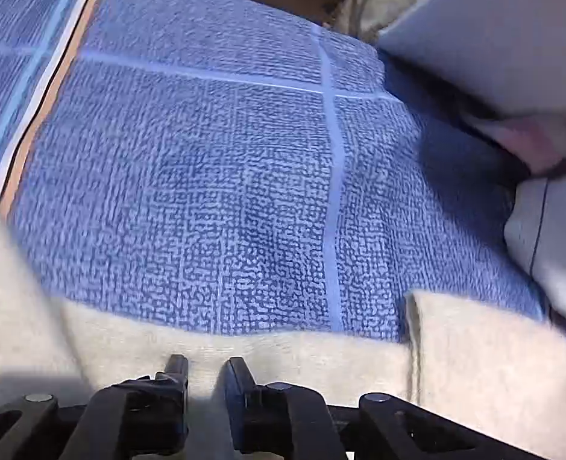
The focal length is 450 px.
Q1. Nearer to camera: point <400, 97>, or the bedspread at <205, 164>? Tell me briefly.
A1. Should be the bedspread at <205, 164>.

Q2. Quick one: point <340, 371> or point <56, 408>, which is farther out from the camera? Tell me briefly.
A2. That would be point <340, 371>.

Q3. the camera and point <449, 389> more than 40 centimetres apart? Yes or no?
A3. No.

